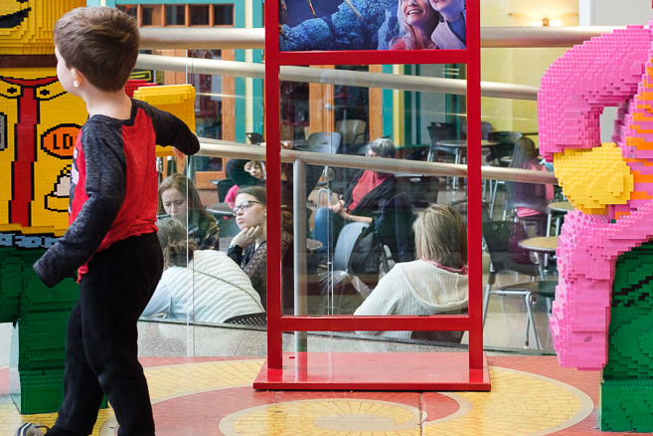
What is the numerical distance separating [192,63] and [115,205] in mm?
1537

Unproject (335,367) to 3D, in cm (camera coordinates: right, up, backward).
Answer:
(3, -42, -344)

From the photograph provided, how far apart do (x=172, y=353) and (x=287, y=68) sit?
1.29 m

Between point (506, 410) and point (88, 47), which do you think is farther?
point (506, 410)

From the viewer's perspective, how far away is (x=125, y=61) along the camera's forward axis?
2.47 metres

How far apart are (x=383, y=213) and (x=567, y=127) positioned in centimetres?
102

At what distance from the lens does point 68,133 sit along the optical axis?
2.97 metres

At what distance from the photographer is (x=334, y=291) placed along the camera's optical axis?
3686mm

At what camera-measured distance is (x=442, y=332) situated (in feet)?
13.0

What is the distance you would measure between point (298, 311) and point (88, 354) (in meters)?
1.34

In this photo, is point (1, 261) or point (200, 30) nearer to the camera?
point (1, 261)

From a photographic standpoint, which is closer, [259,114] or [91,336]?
[91,336]

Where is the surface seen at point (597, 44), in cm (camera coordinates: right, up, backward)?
(61, 39, -277)

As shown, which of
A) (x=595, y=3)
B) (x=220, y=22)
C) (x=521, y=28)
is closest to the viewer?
(x=521, y=28)

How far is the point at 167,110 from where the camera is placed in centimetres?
288

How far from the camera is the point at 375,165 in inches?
146

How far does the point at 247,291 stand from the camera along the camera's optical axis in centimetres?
426

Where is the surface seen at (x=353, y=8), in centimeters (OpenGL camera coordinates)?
(7, 54, -321)

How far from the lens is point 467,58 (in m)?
3.19

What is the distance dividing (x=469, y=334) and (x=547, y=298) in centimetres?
89

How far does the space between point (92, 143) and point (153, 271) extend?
0.98 ft

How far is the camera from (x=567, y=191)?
2.77 m

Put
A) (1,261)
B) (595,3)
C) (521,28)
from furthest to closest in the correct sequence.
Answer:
(595,3), (521,28), (1,261)
